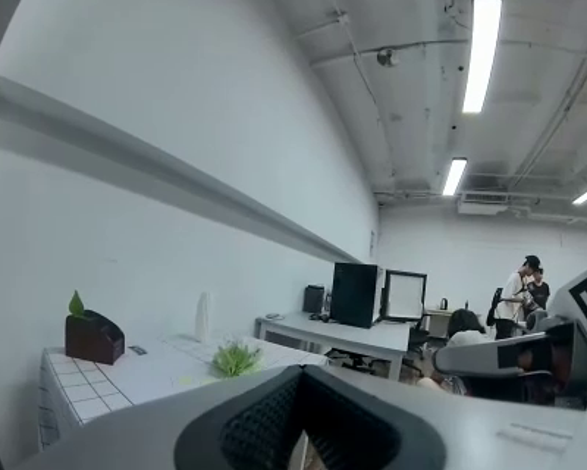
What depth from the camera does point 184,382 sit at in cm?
46.3

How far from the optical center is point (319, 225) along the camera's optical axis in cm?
202.5

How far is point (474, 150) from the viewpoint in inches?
114.44

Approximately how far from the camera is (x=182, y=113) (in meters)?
0.823

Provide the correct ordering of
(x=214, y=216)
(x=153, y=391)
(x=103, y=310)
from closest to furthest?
(x=153, y=391) < (x=103, y=310) < (x=214, y=216)

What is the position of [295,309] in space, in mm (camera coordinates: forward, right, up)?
(1970, 17, -685)

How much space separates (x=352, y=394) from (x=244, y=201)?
1.293 m

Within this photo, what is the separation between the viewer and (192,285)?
41.31 inches

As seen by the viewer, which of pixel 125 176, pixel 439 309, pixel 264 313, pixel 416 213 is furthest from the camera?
pixel 416 213

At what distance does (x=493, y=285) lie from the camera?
3546 millimetres

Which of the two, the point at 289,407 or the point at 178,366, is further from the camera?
the point at 178,366

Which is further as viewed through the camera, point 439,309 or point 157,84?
point 439,309

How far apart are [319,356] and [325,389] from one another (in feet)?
2.772

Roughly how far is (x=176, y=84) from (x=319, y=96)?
5.429 ft

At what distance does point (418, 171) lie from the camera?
147.95 inches

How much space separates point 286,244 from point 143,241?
3.779ft

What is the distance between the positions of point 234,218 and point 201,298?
1.962 feet

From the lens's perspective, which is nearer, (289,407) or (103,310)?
(289,407)

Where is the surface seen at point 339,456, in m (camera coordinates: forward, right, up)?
(0.065, 0.019, -0.091)

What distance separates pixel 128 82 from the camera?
609mm

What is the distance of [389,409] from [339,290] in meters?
1.682

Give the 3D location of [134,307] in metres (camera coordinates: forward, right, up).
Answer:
(0.781, -0.665, -0.286)

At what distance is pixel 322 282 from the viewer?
2.510m
